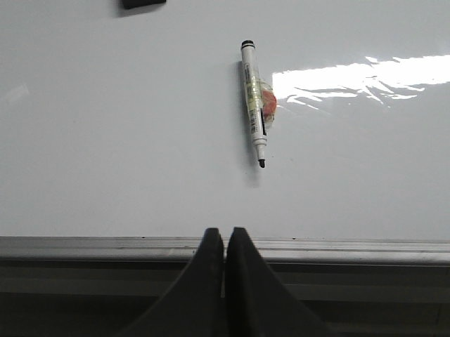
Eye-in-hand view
Along the gripper's pointing direction, would the whiteboard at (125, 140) lie beyond a 0.1 meters advance?
1. No
2. Yes

2

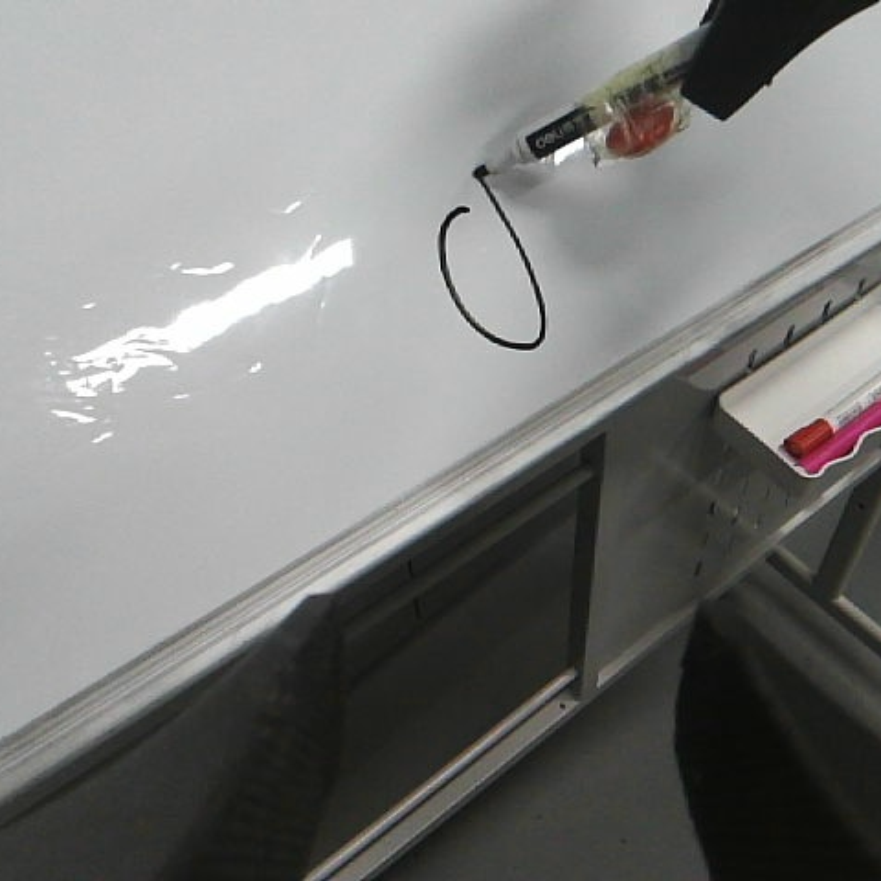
Along the gripper's pointing direction, would the whiteboard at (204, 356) lie beyond a 0.12 meters advance?
1. Yes
2. No

1

